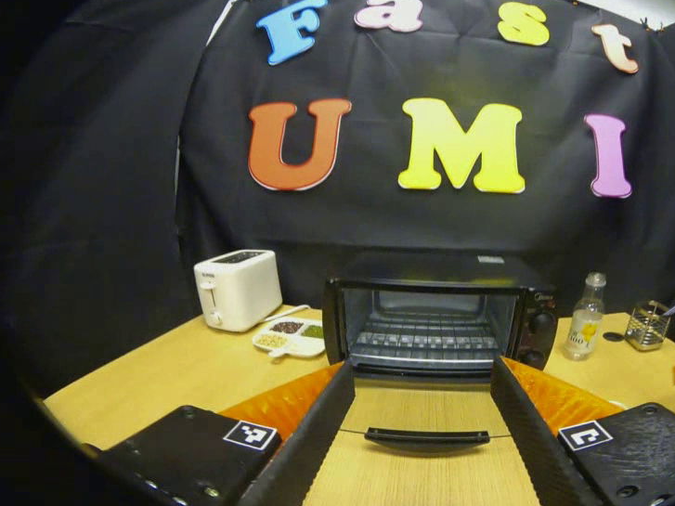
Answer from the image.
Question: For this image, is the point at <448, 233> less than 12 in away from the camera?
Answer: No.

Question: Depth reading at the point at <270, 414>? (in inches)
Answer: ~3.8 in.

Question: Identify whichever of the point at <486, 362> and the point at <330, 164> lies farther from the camera.
Answer: The point at <330, 164>.

Question: farther from camera: the point at <236, 139> than the point at <522, 320>?
Answer: Yes.

Question: What's the camera depth reading for the point at <538, 157>? (in inches)
Answer: ~24.3 in.

